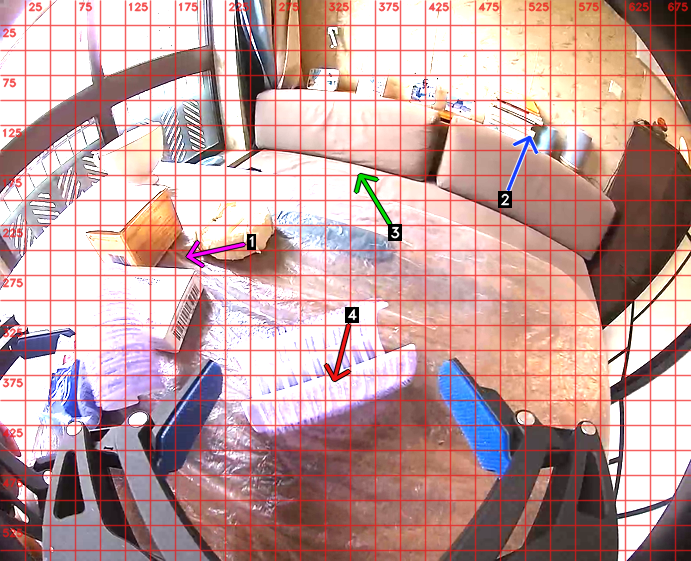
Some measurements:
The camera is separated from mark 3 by 1109 millimetres.
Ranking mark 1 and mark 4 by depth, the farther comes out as mark 1.
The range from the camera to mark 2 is 822 millimetres.
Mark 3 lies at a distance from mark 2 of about 864 millimetres.
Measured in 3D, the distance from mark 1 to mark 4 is 151 millimetres.
